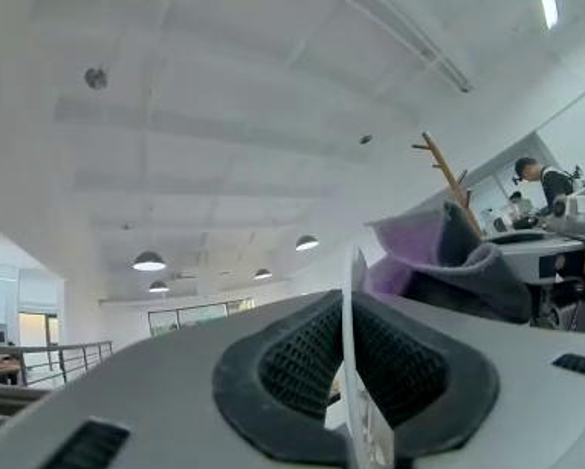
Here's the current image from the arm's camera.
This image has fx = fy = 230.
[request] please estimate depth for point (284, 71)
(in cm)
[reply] 234.4 cm.
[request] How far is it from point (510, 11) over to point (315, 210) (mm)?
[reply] 5779 mm.
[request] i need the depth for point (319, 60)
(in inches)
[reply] 88.6 in.
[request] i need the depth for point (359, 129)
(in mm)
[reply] 3639 mm.
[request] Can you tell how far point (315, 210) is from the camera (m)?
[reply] 6.115 m.
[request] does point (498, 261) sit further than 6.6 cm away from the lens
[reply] Yes.
